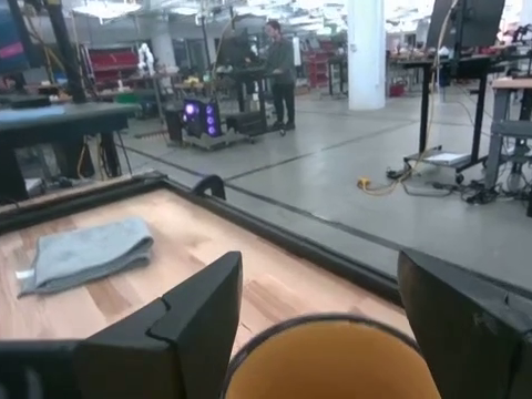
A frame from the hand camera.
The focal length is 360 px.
Is the yellow-amber mug at pixel x=328, y=357 left or right of the gripper, and by how much (millimetres)? Roughly is fine.
15 millimeters right
How far forward must the end effector still travel before its fingertips draw even with the yellow-amber mug at pixel x=328, y=357 (millimetres)? Roughly is fine.
About 73 millimeters
End effector frame, image vertical: up or down toward the yellow-amber mug at pixel x=328, y=357?
Down
